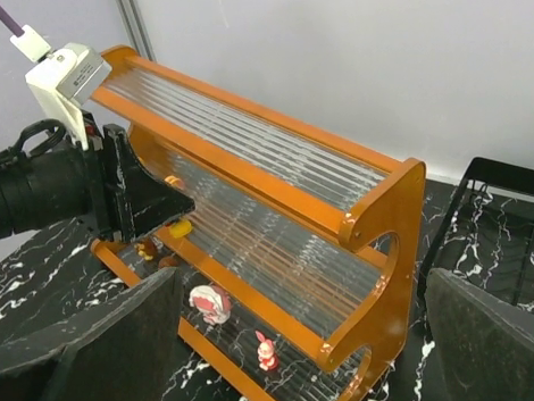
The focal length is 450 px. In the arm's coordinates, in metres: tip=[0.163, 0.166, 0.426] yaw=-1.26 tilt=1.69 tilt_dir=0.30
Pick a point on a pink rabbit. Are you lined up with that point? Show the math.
Pink rabbit: at (266, 351)
Where the gripper would land if lowered vertically: below the picture
Error right in the picture ≈ -0.092 m
Error up in the picture ≈ 0.190 m
Picture right, in the arm's axes = (cos(yaw), sin(yaw)) = (cos(-1.26), sin(-1.26)) = (0.306, -0.952)
Picture up, in the arm's axes = (-sin(yaw), cos(yaw)) = (0.952, 0.306)
Move = error right × picture right + error up × picture up = -0.092 × (0.306, -0.952) + 0.190 × (0.952, 0.306) = (0.153, 0.146) m
Target = tip + move = (0.163, 0.166) + (0.153, 0.146) = (0.316, 0.312) m
Length of the move = √(0.153² + 0.146²) = 0.211 m
Lined up (within 0.02 m)? 0.211 ≥ 0.02, so no
